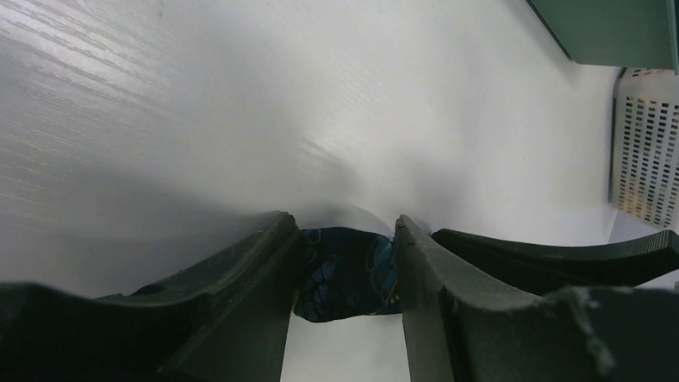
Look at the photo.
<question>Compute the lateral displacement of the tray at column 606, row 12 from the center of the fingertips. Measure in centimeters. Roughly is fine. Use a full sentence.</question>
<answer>The lateral shift required before the jaws line up with the tray at column 606, row 12 is 17 cm right.</answer>
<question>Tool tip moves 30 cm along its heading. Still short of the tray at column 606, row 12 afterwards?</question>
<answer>no</answer>
